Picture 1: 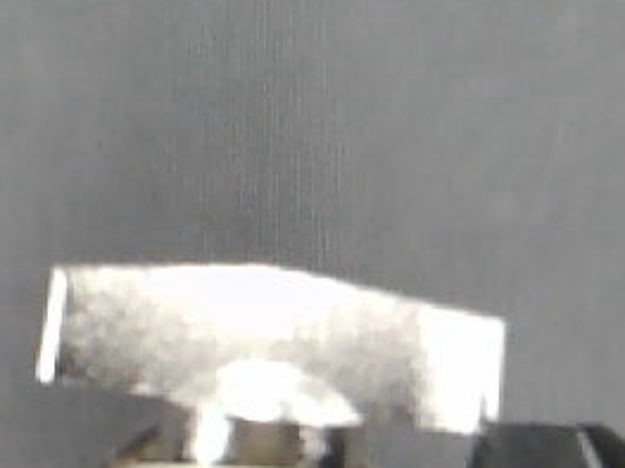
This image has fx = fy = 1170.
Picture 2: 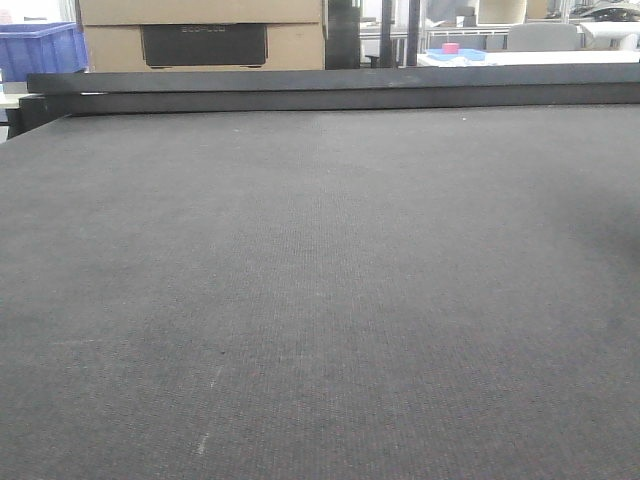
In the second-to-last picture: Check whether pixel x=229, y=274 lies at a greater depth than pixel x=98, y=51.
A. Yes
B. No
B.
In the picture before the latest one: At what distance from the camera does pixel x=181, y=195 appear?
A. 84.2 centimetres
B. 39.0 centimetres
B.
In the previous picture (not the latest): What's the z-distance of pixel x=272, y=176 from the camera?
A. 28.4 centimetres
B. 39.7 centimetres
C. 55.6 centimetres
B.
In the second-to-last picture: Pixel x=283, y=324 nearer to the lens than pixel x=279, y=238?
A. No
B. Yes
B.
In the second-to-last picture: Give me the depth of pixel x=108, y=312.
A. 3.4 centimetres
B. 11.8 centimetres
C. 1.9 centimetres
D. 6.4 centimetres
B.
